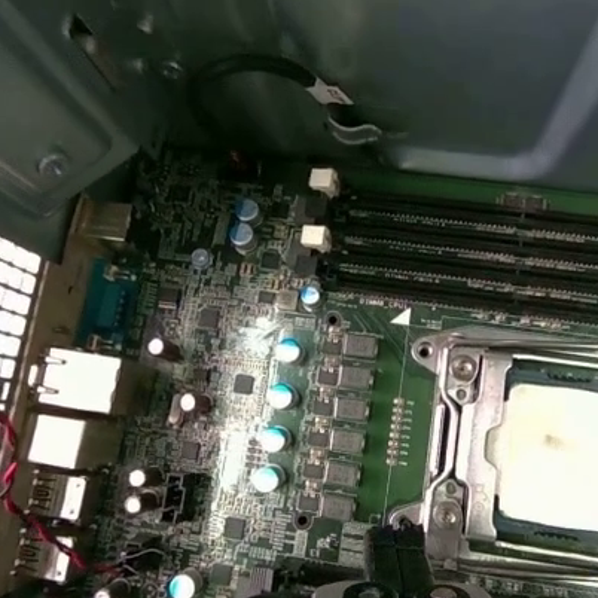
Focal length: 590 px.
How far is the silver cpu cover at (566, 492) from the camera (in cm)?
18.3
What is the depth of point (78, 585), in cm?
18.6
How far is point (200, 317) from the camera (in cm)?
20.4
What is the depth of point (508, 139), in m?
0.189
